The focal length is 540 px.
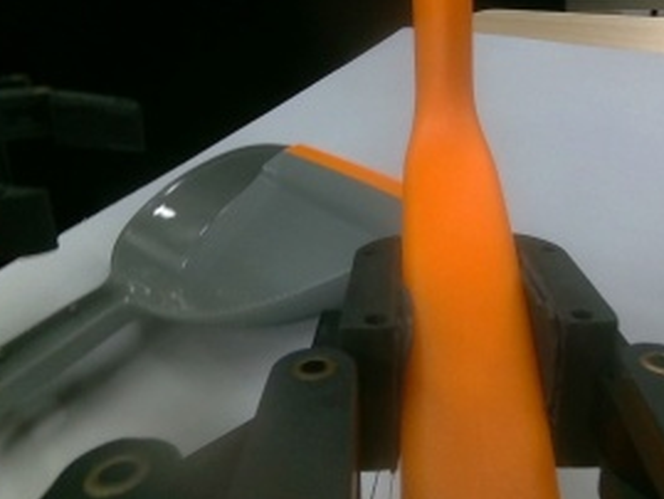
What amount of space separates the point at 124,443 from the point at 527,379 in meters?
0.054

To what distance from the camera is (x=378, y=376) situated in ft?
0.250

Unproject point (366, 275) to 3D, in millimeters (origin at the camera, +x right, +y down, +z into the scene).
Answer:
(6, 4, 92)

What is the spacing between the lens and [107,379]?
10.77 inches

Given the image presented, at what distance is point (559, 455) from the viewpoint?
7.6cm

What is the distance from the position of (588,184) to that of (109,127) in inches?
8.99

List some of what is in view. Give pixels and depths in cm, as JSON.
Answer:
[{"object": "brush", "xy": [452, 201], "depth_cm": 8.8}, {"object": "grey dustpan", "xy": [243, 235], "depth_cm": 32.6}]

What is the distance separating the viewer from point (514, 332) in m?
0.080

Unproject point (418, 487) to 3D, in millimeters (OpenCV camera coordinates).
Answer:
(12, 32, 71)

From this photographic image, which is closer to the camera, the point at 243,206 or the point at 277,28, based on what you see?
the point at 243,206

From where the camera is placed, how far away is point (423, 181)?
9.1cm

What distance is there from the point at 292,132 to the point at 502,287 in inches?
13.85

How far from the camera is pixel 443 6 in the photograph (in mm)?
97

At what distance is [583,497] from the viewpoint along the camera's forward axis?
0.487 ft

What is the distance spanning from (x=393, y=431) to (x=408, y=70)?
39.8 centimetres

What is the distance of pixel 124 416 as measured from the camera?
0.817ft

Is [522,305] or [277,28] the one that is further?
[277,28]

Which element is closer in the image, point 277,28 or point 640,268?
point 640,268
